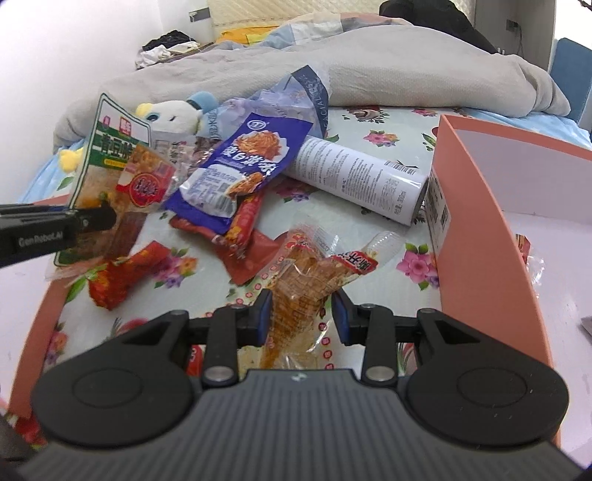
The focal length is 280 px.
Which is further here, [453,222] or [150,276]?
[150,276]

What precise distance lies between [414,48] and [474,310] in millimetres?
695

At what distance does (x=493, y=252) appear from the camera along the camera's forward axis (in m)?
0.127

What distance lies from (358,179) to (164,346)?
0.250 m

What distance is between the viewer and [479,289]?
0.141 m

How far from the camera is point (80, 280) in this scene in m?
0.254

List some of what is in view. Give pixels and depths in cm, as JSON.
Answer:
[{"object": "blue noodle pack", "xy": [241, 167], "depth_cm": 30.8}, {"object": "pink box", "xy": [481, 207], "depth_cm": 14.6}, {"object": "red sausage stick", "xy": [244, 218], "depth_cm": 26.3}, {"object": "white spray can", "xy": [363, 178], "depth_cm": 27.6}, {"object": "small red packet", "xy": [122, 274], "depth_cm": 22.4}]

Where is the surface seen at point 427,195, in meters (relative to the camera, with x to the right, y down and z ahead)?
(0.146, -0.038, 0.290)

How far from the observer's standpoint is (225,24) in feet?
4.765

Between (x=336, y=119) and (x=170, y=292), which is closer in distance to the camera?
(x=170, y=292)

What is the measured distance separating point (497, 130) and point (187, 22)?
223.5 cm

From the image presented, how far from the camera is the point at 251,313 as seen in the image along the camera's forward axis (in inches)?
3.82

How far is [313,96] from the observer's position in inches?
13.84

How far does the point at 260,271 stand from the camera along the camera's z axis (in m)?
0.254

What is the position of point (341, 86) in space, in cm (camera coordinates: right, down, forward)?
(8.1, -28.3, 49.1)

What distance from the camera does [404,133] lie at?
0.427 metres

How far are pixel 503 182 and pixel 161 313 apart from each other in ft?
1.293

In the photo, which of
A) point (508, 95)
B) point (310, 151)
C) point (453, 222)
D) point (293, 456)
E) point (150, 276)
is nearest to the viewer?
point (293, 456)
